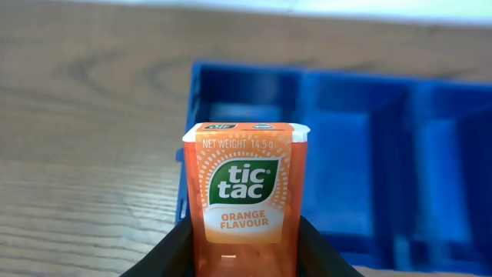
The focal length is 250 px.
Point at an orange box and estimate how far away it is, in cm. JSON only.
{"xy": [244, 157], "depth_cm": 6.6}
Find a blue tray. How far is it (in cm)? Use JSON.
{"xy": [397, 205], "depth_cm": 22.5}
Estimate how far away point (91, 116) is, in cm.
28.1
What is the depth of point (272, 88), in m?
0.238
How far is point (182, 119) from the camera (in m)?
0.283
